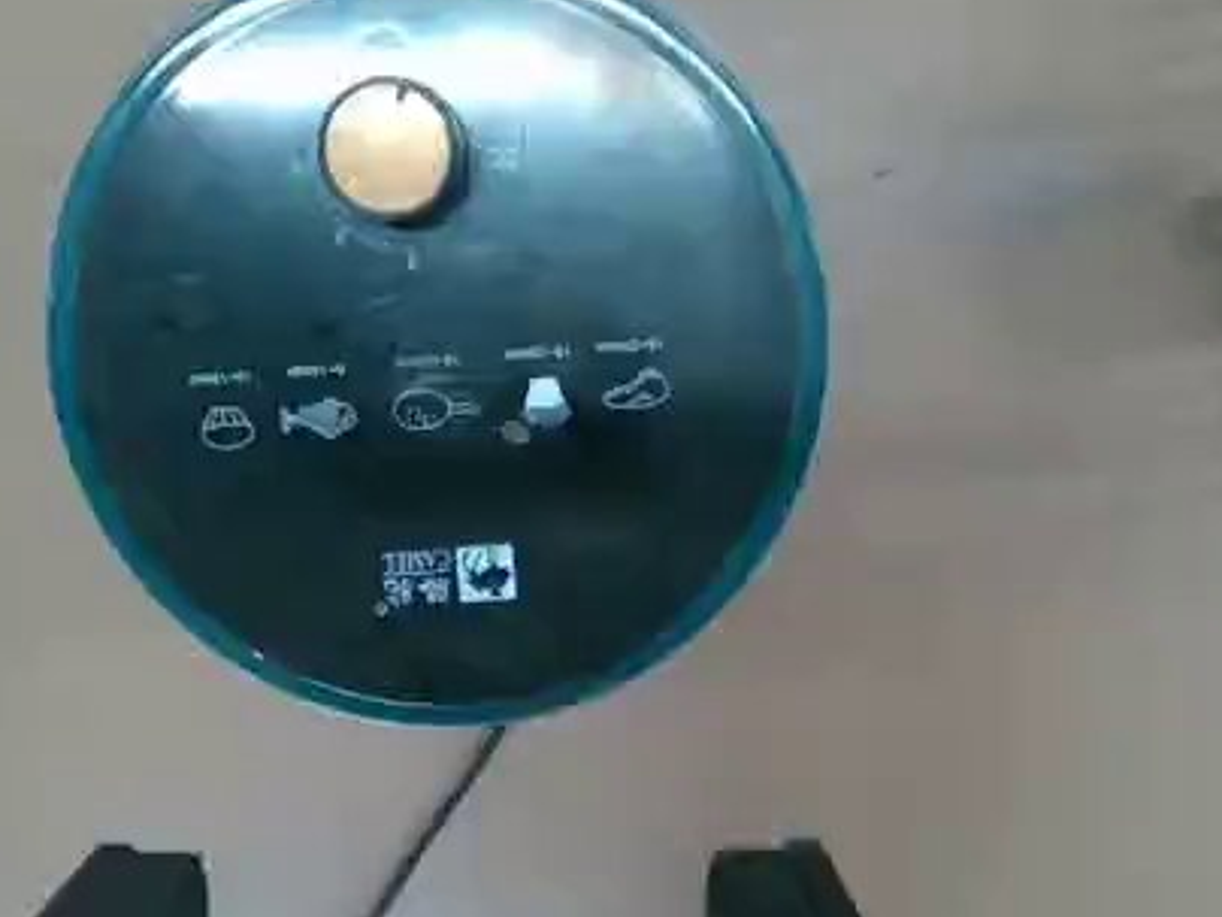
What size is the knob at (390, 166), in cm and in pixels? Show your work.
True span: about 3.2 cm
Opposite edges: (390, 80), (390, 219)
Span in the image = 219 - 80 = 139 px
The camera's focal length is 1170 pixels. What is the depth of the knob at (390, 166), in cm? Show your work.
Distance from the camera = focal length * true span / span in the image = 1170 * 3.2 / 139 = 26.9 cm
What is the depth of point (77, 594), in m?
0.609
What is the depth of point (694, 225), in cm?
30.1
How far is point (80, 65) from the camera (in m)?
0.549
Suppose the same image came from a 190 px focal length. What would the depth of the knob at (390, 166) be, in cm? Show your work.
Distance from the camera = focal length * true span / span in the image = 190 * 3.2 / 139 = 4.4 cm
